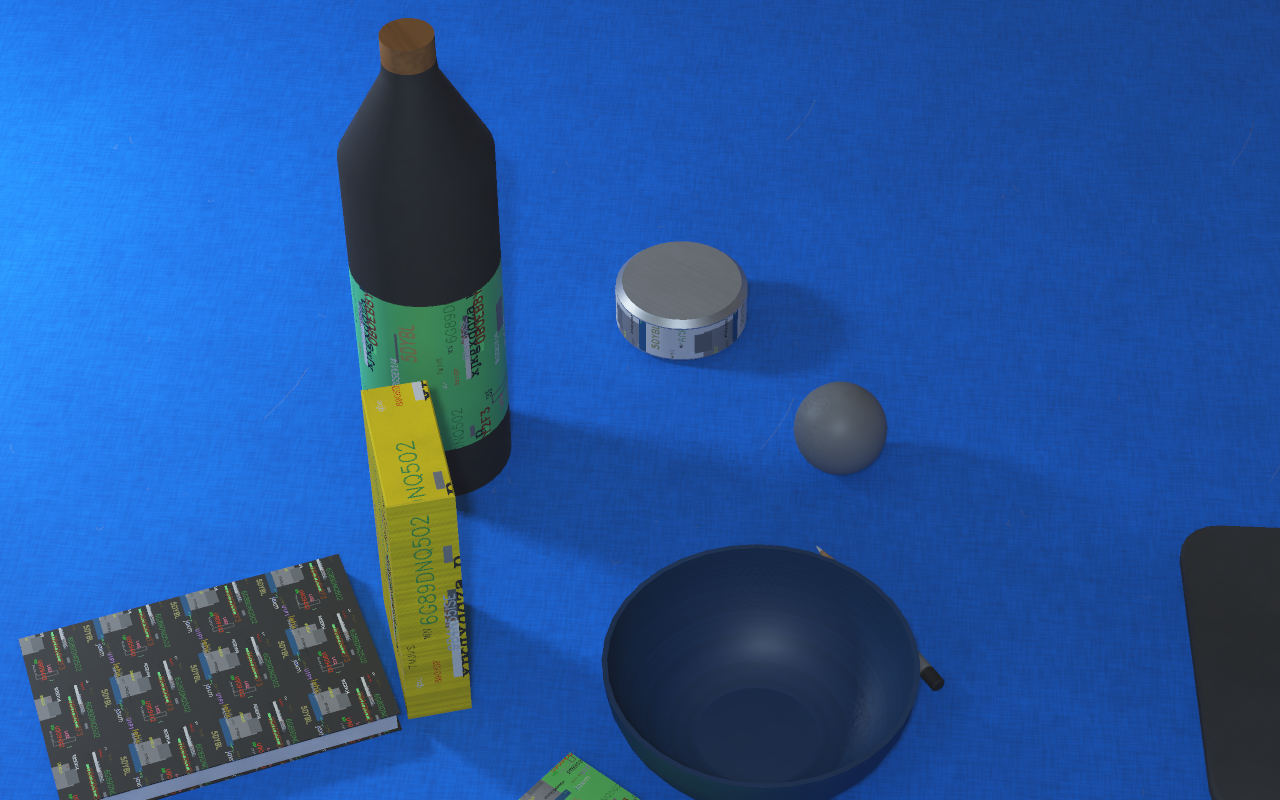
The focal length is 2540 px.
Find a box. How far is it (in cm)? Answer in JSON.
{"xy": [418, 547], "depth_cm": 132.6}
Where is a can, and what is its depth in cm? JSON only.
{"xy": [681, 300], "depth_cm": 162.0}
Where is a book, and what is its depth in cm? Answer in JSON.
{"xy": [208, 685], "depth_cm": 141.8}
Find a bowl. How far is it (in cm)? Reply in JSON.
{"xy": [760, 674], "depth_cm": 143.4}
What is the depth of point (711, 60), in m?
1.865
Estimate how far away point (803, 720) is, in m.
1.412
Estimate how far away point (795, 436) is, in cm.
154.1
